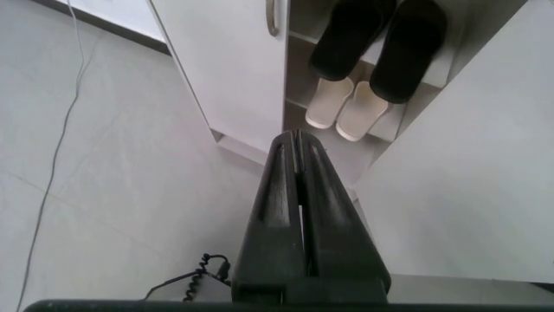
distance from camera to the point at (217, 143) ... 97 centimeters
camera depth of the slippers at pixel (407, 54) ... 45 centimeters
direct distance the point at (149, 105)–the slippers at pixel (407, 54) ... 91 centimeters
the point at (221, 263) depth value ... 86 centimeters
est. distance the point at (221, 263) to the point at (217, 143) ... 39 centimeters
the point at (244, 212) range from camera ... 89 centimeters
